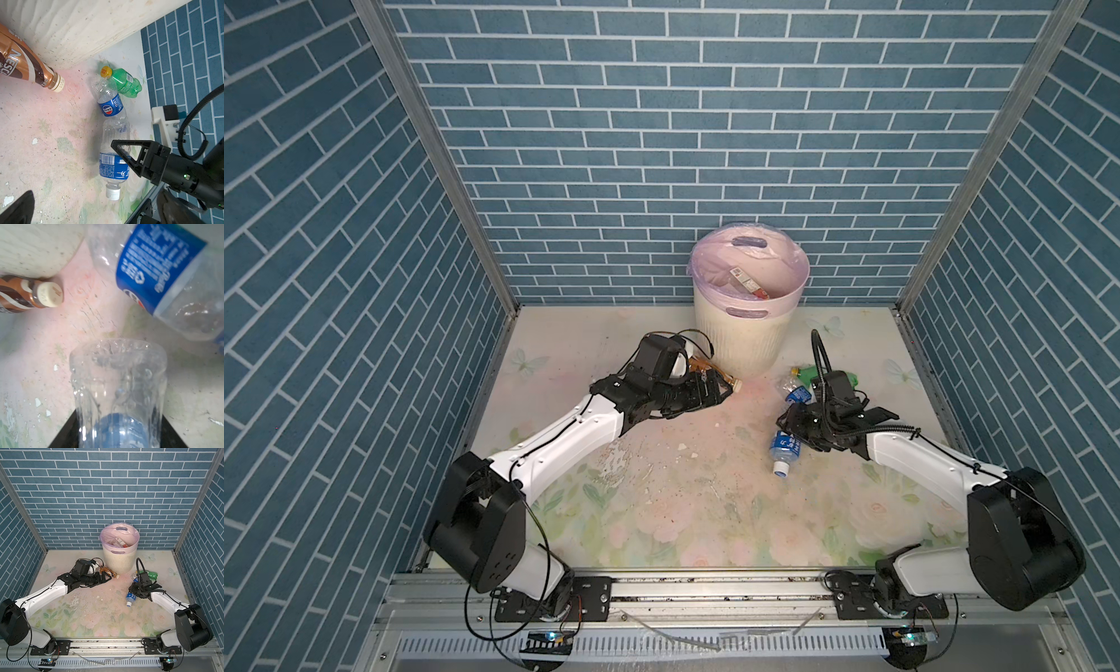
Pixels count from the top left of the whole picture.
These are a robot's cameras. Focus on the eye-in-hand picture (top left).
Input: In this image, how far are the gripper's fingertips from the Pepsi bottle @ column 111, row 105 (m)? A rough figure will do. Tell me briefly.
Output: 0.25 metres away.
